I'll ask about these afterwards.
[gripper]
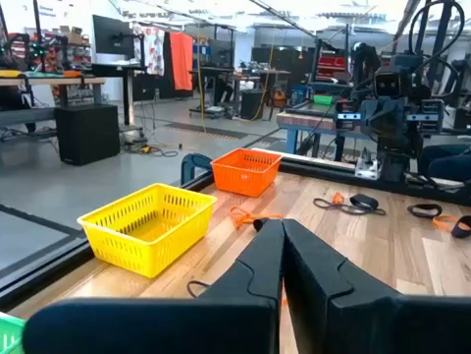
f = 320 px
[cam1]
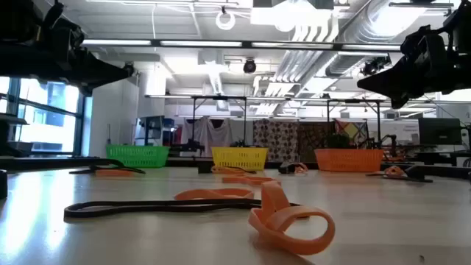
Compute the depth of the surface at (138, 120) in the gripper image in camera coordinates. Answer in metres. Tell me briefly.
Close to 5.20 metres.
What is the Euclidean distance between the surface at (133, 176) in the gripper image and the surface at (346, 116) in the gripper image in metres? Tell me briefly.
They're about 2.86 metres apart.
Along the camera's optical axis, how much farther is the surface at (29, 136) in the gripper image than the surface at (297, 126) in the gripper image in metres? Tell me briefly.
by 1.76 metres
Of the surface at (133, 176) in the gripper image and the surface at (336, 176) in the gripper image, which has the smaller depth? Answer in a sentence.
The surface at (336, 176) in the gripper image is closer to the camera.
